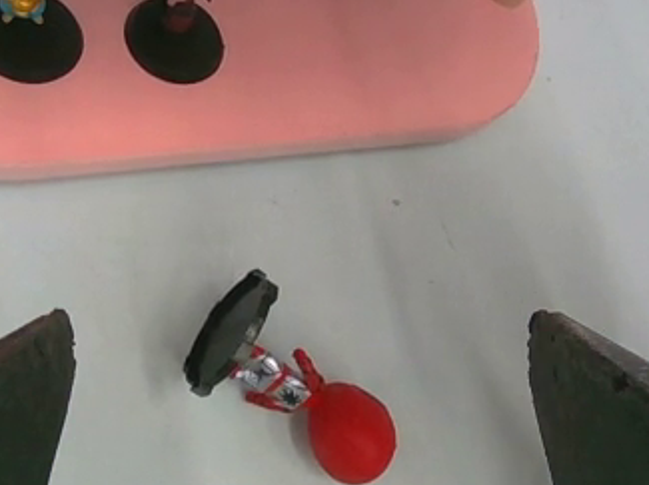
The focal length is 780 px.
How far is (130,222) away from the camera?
354 millimetres

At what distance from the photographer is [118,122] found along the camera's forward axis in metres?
0.339

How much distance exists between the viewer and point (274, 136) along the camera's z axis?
1.215ft

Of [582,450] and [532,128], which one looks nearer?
[582,450]

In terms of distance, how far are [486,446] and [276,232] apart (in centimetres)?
15.1

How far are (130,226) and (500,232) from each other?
0.209 metres

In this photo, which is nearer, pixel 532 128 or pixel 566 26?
pixel 532 128

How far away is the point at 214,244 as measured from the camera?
36.8cm

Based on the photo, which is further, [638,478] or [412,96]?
[412,96]

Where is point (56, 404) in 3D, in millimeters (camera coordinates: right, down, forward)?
(-48, 29, 140)

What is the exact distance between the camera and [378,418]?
33.8 cm

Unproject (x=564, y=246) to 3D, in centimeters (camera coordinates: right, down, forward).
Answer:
(14.1, 0.2, 46.2)

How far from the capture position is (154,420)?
0.329 meters

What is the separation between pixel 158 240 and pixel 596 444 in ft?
0.885

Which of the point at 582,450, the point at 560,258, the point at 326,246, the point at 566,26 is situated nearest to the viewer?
the point at 582,450

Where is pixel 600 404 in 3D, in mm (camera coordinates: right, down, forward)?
(40, 23, 114)

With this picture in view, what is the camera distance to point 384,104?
40.4 centimetres

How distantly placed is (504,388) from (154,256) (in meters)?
0.194

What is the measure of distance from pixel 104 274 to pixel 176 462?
0.087 meters

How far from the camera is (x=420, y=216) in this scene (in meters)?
0.425

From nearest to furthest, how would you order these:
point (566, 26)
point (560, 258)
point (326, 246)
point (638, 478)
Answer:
point (638, 478) < point (326, 246) < point (560, 258) < point (566, 26)

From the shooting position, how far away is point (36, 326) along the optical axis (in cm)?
13.4

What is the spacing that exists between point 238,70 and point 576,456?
0.287 metres
